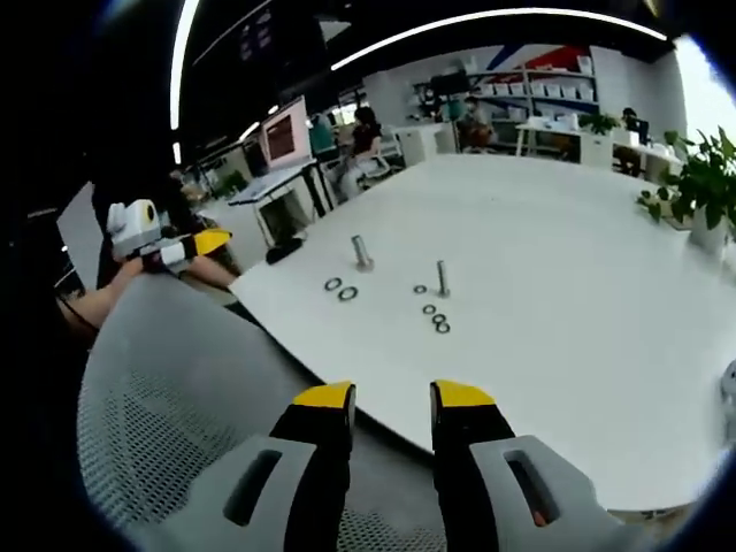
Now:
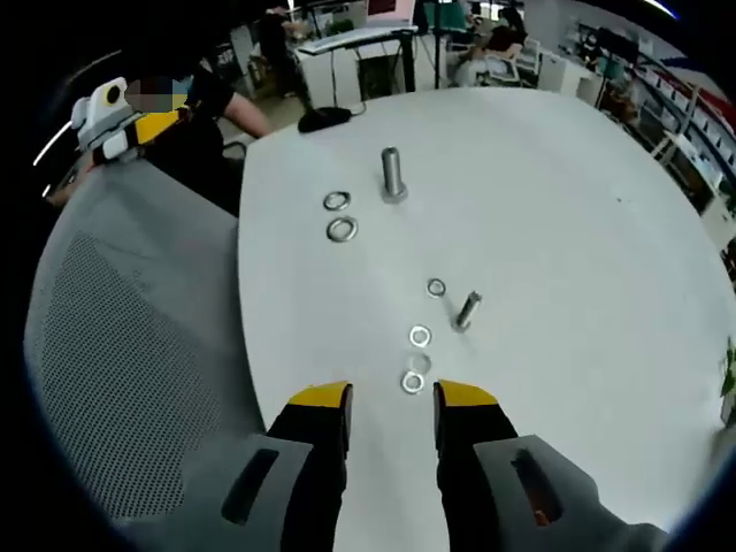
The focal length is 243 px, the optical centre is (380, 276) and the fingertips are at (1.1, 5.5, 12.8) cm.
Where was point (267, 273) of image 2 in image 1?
[312, 337]
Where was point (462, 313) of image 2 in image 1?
[442, 284]
